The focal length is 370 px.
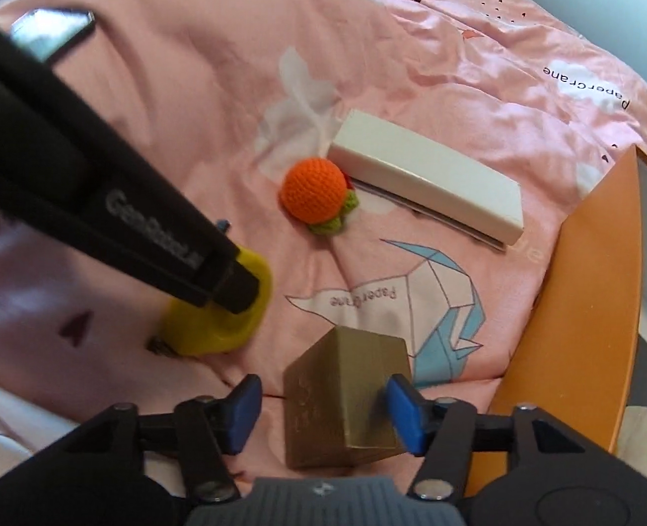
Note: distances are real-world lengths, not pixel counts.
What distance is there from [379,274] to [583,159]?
0.293 meters

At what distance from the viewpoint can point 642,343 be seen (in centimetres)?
19.0

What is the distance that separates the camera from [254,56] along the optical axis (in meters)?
0.215

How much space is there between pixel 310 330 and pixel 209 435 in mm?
144

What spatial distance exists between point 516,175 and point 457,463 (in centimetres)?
31.2

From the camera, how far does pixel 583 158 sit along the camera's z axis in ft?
1.069

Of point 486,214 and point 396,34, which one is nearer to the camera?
point 486,214

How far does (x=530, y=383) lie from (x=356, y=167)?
180 mm

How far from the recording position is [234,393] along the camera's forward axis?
0.349 ft

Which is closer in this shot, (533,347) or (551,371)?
(551,371)

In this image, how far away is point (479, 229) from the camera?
0.263 metres

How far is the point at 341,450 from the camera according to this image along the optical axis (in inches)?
4.88

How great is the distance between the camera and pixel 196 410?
86mm

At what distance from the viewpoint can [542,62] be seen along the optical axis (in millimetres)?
528

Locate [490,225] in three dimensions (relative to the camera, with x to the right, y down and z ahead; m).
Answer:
(0.122, -0.030, 0.255)

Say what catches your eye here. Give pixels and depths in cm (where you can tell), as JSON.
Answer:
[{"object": "gold-brown box", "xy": [345, 398], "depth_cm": 13.0}, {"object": "phone", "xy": [52, 29]}, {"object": "tape measure", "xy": [212, 328], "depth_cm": 15.6}]

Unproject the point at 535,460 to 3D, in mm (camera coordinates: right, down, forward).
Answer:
(42, 38, 57)

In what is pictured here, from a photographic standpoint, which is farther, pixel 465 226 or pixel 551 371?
pixel 465 226
